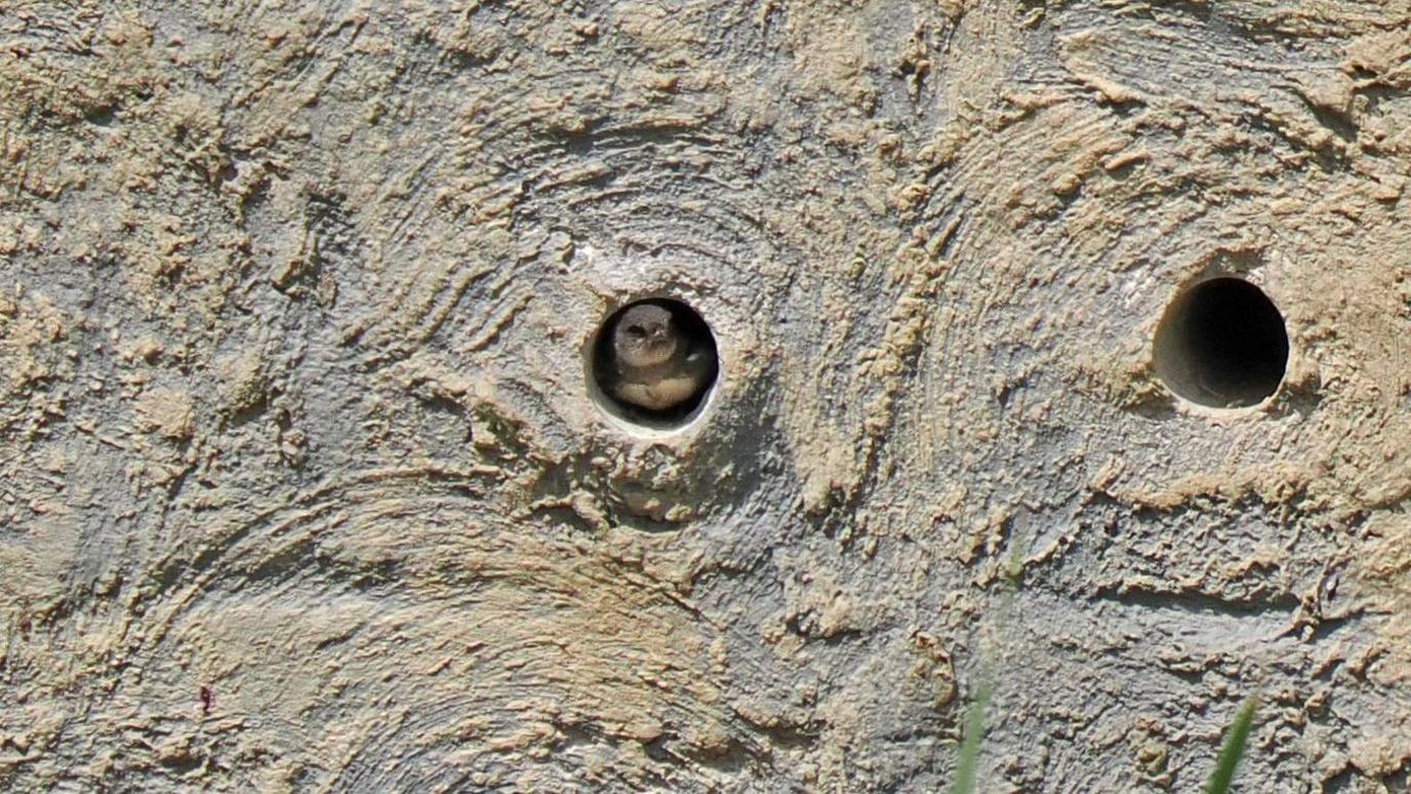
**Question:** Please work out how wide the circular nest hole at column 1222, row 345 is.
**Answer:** roughly 5.4 cm

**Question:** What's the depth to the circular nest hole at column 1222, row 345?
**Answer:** roughly 107.1 cm

